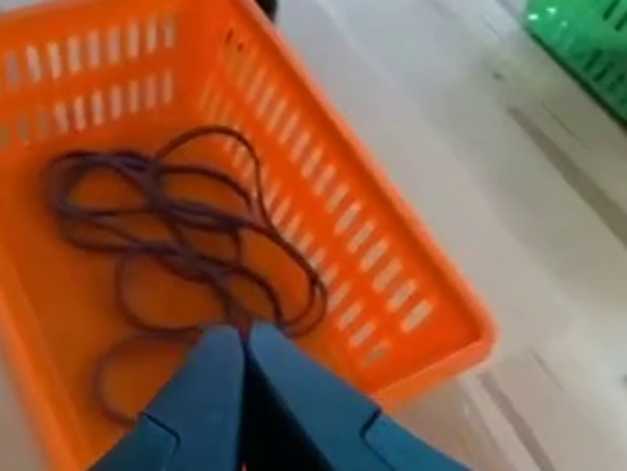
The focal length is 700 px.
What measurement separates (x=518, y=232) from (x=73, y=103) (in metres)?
0.173

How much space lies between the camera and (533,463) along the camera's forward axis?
0.233 metres

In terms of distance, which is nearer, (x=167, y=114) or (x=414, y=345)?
(x=414, y=345)

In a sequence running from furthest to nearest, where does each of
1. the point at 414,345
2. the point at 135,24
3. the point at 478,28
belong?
the point at 478,28 > the point at 135,24 > the point at 414,345

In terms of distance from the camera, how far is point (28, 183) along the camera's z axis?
0.228 meters

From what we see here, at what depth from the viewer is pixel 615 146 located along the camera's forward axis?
0.323m

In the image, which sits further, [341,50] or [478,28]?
[478,28]

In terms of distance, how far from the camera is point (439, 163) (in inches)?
11.46

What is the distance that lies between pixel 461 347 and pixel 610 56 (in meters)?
0.192

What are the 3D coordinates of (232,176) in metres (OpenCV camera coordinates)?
(-0.030, -0.021, 0.250)

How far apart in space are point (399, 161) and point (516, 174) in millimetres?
49

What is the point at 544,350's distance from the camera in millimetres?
257

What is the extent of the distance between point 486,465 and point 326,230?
8.8 cm

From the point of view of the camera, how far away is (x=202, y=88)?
25.3 cm

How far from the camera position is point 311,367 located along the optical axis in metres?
0.088

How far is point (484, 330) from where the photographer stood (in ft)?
0.599

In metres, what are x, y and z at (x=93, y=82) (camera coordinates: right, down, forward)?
(-0.076, -0.053, 0.230)

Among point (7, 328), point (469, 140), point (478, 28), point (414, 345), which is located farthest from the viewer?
point (478, 28)

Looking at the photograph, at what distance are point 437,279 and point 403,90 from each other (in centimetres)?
13.7

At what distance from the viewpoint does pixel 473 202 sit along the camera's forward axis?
285 mm

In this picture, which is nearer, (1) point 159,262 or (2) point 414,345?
(2) point 414,345

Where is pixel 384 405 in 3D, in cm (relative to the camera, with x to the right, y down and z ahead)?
(1.5, 3.9, 16.7)

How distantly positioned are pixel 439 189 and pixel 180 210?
10.5 centimetres
